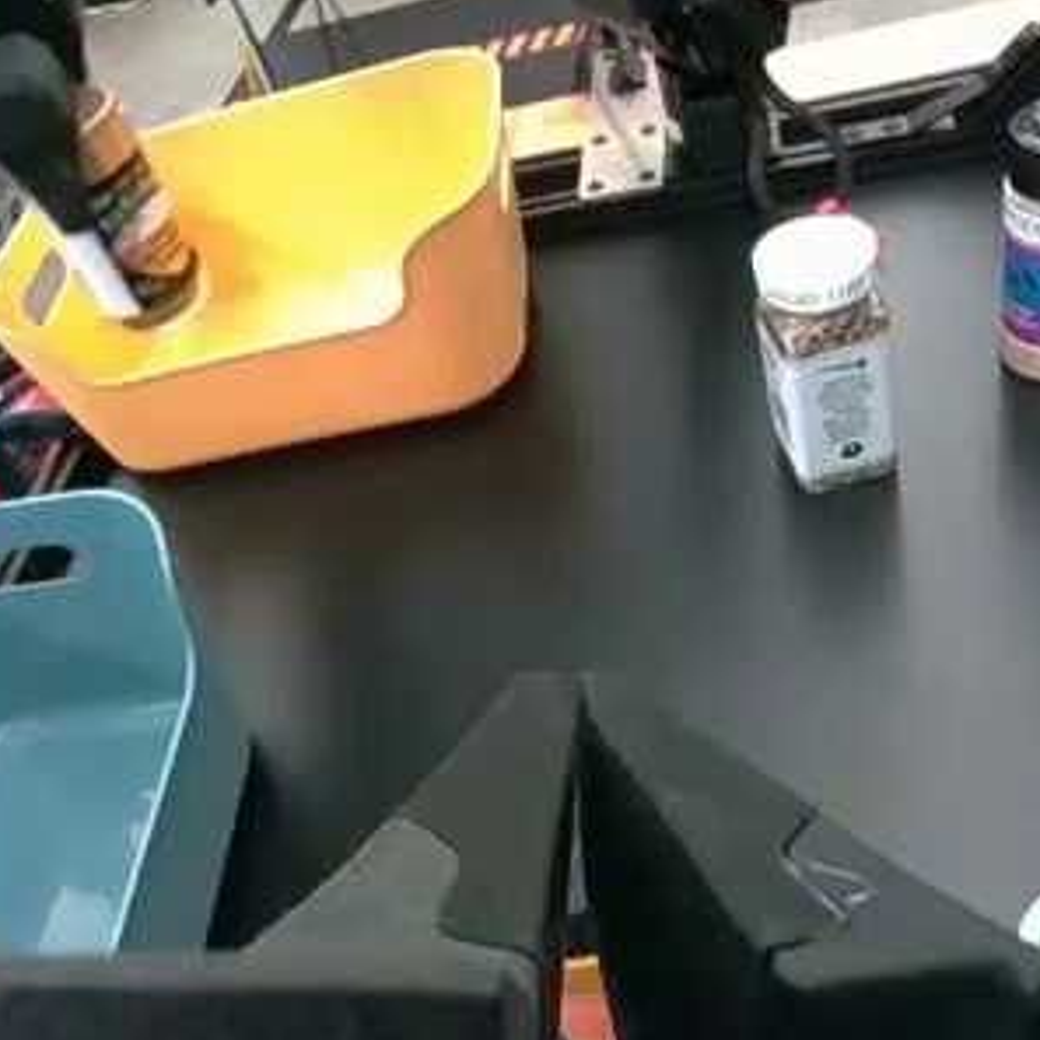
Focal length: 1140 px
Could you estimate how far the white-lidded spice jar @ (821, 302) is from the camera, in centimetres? Looks like 41.3 centimetres.
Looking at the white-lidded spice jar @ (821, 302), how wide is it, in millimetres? About 47 millimetres.
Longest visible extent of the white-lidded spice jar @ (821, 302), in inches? It's about 4.4 inches long.
